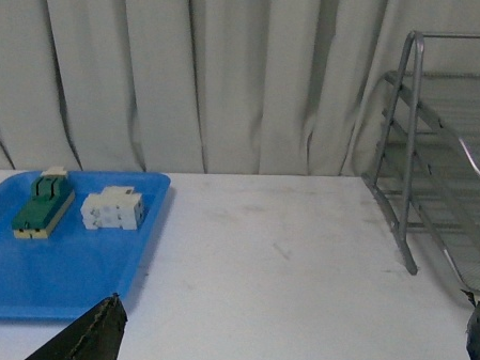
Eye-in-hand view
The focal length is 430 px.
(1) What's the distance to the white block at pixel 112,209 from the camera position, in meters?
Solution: 0.581 meters
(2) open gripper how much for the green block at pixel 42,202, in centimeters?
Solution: 5.1 centimeters
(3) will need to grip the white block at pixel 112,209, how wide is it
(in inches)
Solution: 3.2 inches
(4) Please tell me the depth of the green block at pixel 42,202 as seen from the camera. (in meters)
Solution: 0.598 meters
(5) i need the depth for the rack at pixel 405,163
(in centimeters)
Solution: 53.8 centimeters
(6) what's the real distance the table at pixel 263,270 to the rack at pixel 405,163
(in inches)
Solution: 8.8 inches
